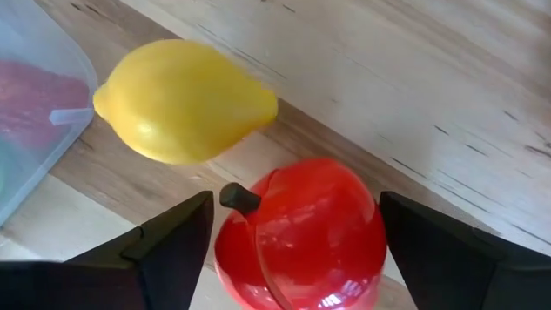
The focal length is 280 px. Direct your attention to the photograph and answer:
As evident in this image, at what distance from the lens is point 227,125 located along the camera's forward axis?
0.306 feet

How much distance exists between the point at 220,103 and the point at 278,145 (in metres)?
0.04

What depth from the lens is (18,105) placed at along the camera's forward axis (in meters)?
0.13

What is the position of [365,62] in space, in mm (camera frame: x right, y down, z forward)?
(37, -38, 116)

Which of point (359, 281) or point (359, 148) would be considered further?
point (359, 148)

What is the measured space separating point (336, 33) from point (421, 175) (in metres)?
0.07

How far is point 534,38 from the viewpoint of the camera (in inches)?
4.27

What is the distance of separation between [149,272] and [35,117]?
0.12m

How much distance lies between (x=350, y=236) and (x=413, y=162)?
2.25 inches

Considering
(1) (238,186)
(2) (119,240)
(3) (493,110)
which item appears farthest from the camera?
(3) (493,110)

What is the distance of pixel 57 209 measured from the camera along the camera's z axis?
0.457 ft

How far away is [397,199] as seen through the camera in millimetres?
96

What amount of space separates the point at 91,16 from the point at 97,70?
0.074 feet

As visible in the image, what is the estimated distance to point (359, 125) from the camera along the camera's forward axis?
120mm

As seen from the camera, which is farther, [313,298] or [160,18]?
[160,18]

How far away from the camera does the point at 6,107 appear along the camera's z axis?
0.436ft

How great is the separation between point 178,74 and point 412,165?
0.325ft

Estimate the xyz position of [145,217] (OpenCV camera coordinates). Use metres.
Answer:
(-0.063, 0.030, 0.136)

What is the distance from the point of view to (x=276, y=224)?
8.2 centimetres

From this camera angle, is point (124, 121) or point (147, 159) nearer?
point (124, 121)

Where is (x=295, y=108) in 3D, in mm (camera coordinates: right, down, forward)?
(9, -20, 122)

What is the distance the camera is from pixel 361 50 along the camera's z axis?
11.5 centimetres

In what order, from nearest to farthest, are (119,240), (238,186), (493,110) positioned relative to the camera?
(119,240) < (238,186) < (493,110)
